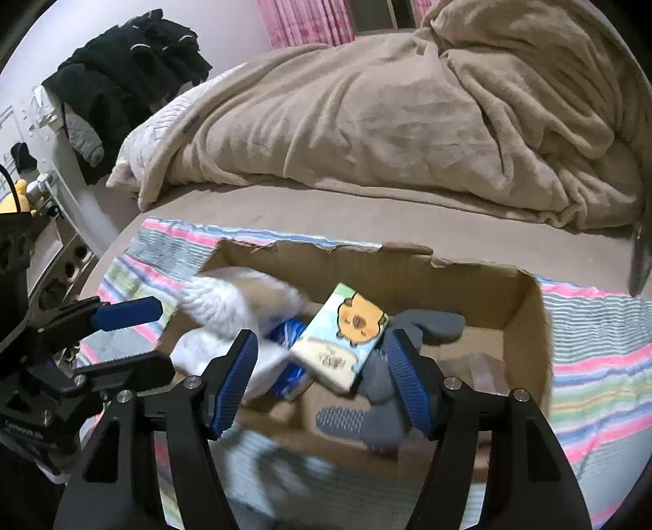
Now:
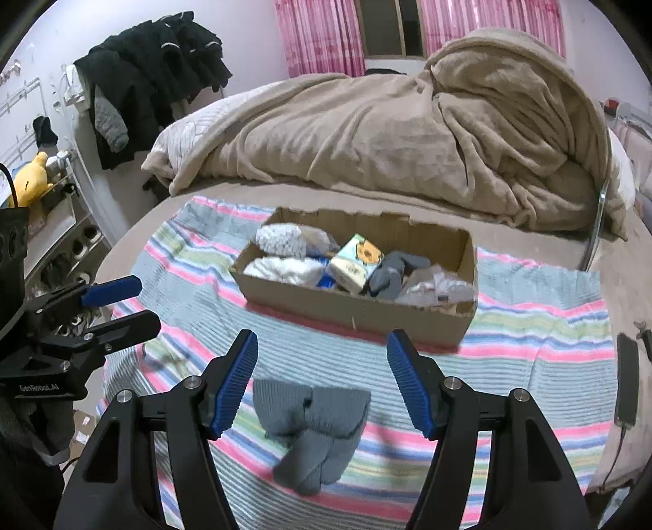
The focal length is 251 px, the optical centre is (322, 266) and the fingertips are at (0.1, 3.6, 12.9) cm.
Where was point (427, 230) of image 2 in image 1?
[464, 275]
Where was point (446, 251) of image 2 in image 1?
[491, 303]
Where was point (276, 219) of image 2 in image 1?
[220, 260]
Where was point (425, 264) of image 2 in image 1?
[456, 330]
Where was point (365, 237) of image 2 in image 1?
[354, 288]
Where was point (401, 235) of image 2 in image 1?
[417, 283]
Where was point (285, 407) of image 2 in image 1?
out of view
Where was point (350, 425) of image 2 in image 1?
out of view
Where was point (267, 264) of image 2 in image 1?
[200, 344]
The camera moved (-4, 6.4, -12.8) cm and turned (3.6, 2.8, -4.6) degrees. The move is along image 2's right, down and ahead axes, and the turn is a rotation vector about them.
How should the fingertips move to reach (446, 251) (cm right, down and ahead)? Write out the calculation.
Match in image 1: (491, 303)
Lens distortion: too large to triangulate
Estimated depth: about 27.8 cm
Right of the camera: about 15.0 cm
Down from the camera: about -1.9 cm
From the fingertips = (right, down, depth) - fingertips = (15.0, -1.9, 27.8) - (0.1, 3.6, 12.9) = (14.9, -5.5, 14.9) cm
If I closed now, would that point be between the fingertips? no
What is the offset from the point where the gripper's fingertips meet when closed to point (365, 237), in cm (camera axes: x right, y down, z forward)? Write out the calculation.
Match in image 1: (354, 288)
Lens distortion: small
Corrected for the turn = (354, 288) rotated by (-3.6, -2.8, 4.6) degrees = (339, 306)
Parallax in y = 306 - 237 = 69 px
Pixels from centre = 306 - 266 = 40 px
Depth = (focal length * move down - pixels from centre * move ahead) / parallax = (251 * 6.4 - 40 * (-12.8)) / 69 = (1606.4 - (-512)) / 69 = 2118.4 / 69 = 30.7 cm
Right of the camera: about 5.3 cm
Down from the camera: about -3.7 cm
From the fingertips = (right, down, depth) - fingertips = (5.3, -3.7, 30.7) - (0.1, 3.6, 12.9) = (5.2, -7.3, 17.8) cm
If I closed now, would that point be between the fingertips? no
